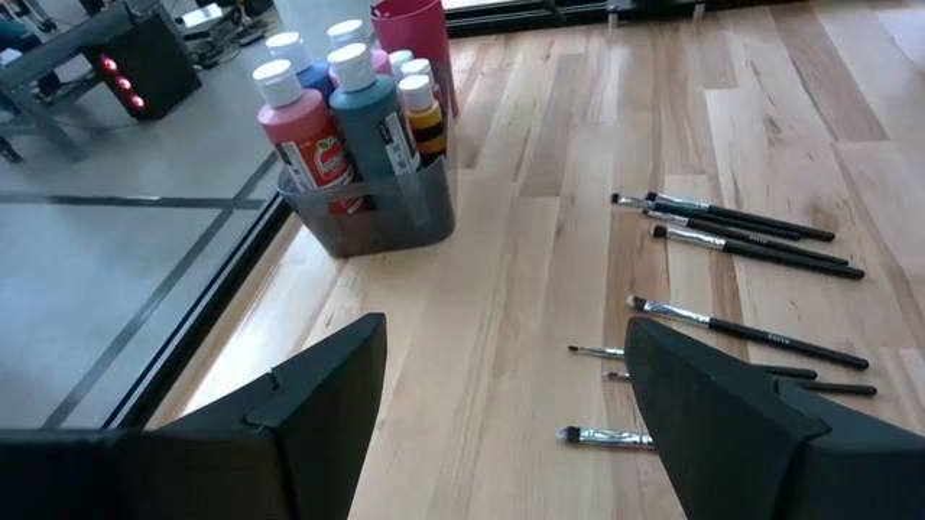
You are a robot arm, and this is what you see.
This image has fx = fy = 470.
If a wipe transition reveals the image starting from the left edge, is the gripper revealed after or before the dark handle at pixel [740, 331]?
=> before
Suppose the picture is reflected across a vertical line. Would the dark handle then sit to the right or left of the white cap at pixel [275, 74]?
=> left
